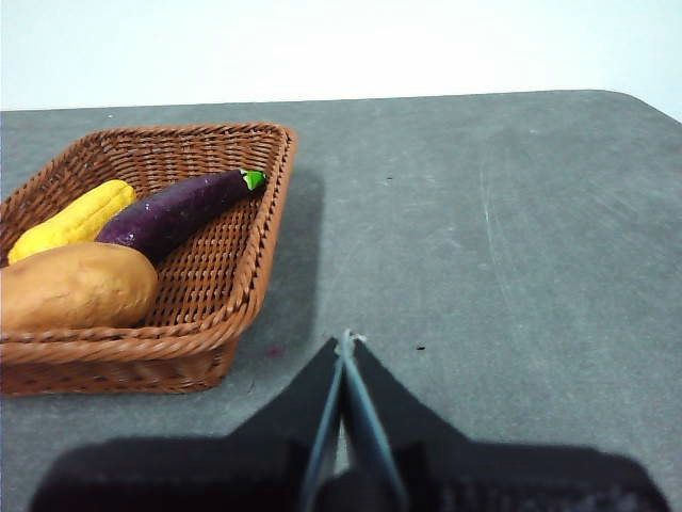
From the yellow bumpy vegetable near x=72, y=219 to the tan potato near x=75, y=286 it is 97 mm.
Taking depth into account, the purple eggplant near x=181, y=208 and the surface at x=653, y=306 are 334 mm apart.
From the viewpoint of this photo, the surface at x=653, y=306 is 320 mm away.
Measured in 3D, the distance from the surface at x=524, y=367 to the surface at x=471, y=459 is 245 mm.
